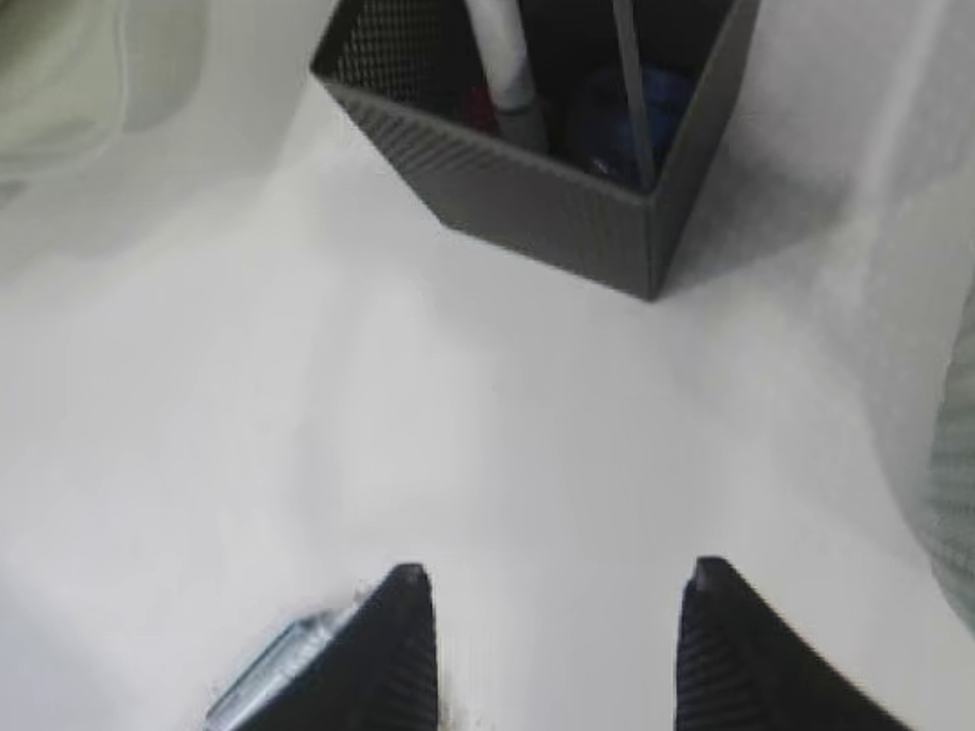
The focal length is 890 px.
[request] please estimate depth for the pale blue pen
Roughly is fine.
[reply] The pale blue pen appears at a camera distance of 262 millimetres.
[request] In the left-right direction, how far is the pale blue pen from the fingers? Roughly is fine.
[reply] The left-right offset of the pale blue pen with respect to the end effector is 79 millimetres left.
[request] Which one, up or down in the camera frame, makes the tool point straight at the pale blue pen?
[reply] In the wrist camera frame, the gripper points at the pale blue pen by going down.
